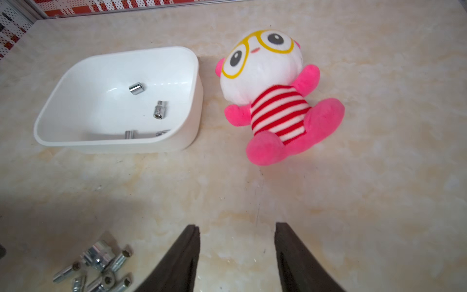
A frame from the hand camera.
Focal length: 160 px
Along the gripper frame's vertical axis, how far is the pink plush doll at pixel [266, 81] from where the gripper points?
up: 6cm
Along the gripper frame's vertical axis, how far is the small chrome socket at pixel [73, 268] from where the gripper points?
down: 14cm
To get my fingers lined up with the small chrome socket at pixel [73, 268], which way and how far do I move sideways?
left: 21cm
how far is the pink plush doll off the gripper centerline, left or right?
right: 4cm
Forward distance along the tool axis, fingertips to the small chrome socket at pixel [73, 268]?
6cm
